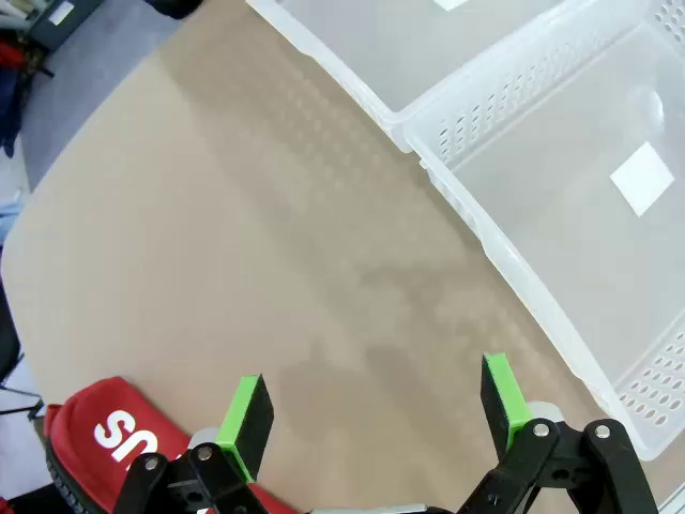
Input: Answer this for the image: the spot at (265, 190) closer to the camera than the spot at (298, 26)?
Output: No
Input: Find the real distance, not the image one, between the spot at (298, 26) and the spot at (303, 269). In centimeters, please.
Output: Approximately 15.6 centimeters
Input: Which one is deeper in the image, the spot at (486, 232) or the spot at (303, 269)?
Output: The spot at (303, 269)
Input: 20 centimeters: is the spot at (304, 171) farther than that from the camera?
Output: Yes
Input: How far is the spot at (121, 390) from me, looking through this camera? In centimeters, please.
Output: Approximately 26.2 centimeters
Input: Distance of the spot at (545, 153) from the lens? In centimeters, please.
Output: Approximately 23.0 centimeters
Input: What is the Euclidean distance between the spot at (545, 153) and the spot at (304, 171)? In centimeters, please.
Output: Approximately 16.7 centimeters
